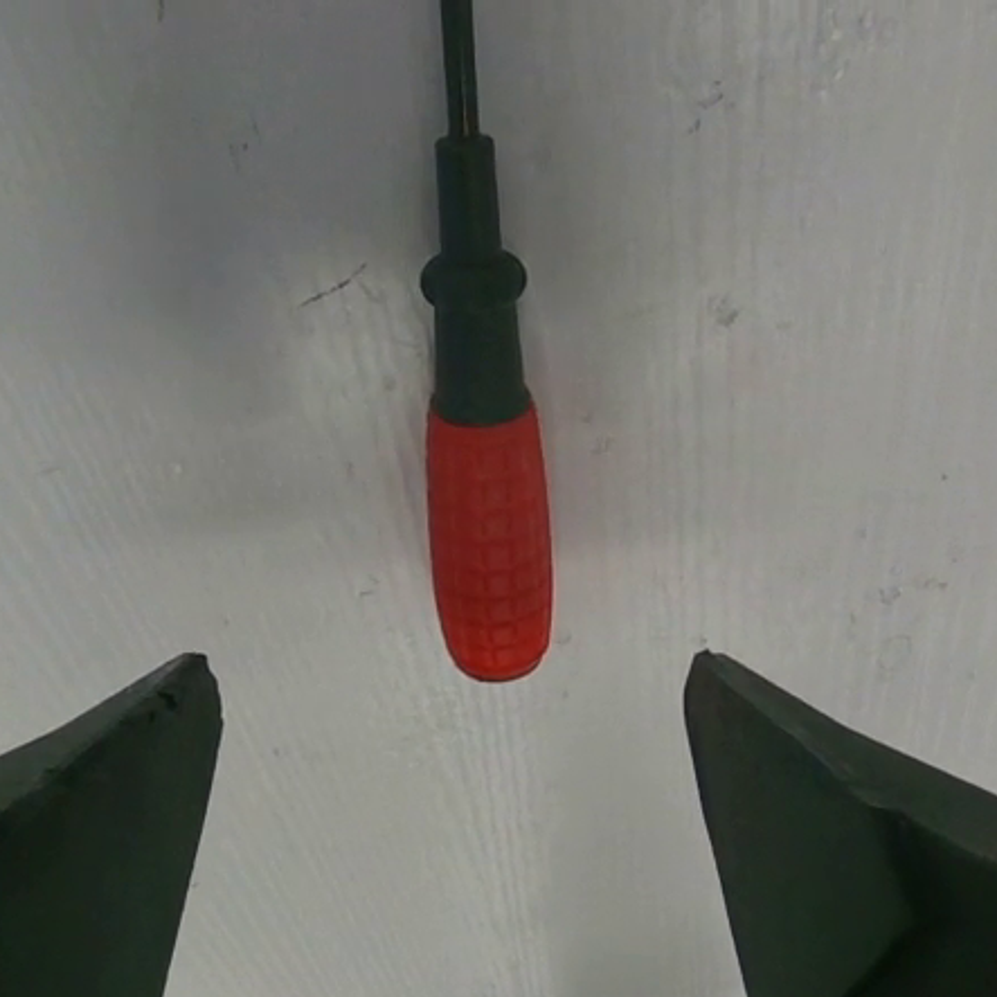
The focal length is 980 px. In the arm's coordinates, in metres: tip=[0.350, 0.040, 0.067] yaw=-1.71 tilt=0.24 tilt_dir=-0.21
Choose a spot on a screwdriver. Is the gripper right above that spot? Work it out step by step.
Screwdriver: at (491, 545)
Spot straight below the gripper: (452, 549)
Offset right in the picture ~ 0.007 m
Offset up in the picture ~ 0.001 m
Picture right, in the arm's axes = (cos(yaw), sin(yaw)) = (cos(-1.71), sin(-1.71)) = (-0.139, -0.990)
Picture up, in the arm's axes = (-sin(yaw), cos(yaw)) = (0.990, -0.139)
Move = offset right * picture right + offset up * picture up = 0.007 * (-0.139, -0.990) + 0.001 * (0.990, -0.139) = (0.000, -0.007) m
Goal = tip + move = (0.350, 0.040) + (0.000, -0.007) = (0.350, 0.033) m
Distance to move = sqrt(0.000**2 + (-0.007)**2) = 0.007 m
Lined up (within 0.02 m)? 0.007 < 0.02, so yes
